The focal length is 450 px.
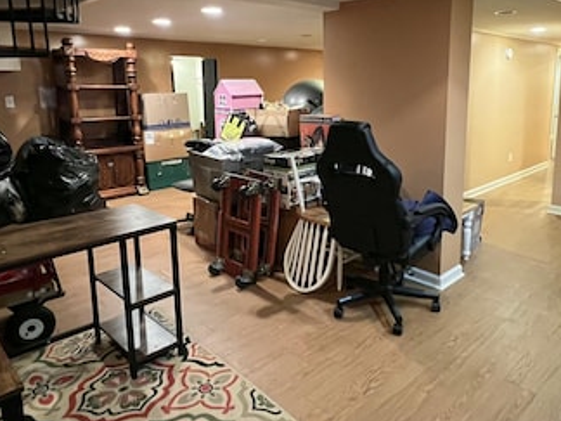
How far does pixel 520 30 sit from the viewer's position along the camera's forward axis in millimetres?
4932

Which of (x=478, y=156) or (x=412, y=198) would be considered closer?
(x=412, y=198)

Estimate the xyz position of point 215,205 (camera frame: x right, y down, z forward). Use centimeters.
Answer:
(-56, -8, 402)

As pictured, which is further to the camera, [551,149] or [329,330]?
[551,149]

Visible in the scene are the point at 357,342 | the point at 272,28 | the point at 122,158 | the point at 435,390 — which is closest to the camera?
the point at 435,390

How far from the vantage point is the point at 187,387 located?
2406 millimetres

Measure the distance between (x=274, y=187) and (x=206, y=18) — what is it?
206 centimetres

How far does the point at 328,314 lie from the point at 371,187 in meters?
0.97

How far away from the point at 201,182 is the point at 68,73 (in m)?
2.60

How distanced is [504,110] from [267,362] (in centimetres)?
493

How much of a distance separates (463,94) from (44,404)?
3.05m

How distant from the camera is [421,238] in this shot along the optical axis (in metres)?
2.83

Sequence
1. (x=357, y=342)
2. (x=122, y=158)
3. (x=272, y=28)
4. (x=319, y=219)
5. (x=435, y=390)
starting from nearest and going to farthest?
(x=435, y=390) → (x=357, y=342) → (x=319, y=219) → (x=272, y=28) → (x=122, y=158)

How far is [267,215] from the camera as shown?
3.53m

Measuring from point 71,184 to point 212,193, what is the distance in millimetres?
1331

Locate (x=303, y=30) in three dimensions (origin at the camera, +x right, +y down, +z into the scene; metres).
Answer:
(0.30, -2.22, 5.21)

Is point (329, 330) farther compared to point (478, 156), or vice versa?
point (478, 156)

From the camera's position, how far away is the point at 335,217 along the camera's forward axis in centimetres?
284

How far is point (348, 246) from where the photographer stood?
2851 mm

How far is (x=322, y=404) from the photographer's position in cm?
225

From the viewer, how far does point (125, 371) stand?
8.39 feet

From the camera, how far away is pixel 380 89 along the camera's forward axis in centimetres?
329

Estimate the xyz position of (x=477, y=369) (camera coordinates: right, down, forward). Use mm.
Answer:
(1061, 832, 2421)
